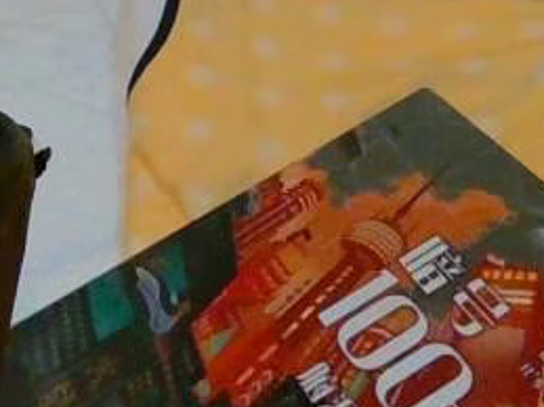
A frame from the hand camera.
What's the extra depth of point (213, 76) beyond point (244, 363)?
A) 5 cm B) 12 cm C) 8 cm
C
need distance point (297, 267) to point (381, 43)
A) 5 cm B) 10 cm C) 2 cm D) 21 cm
B
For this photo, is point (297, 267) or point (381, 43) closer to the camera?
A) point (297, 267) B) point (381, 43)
A
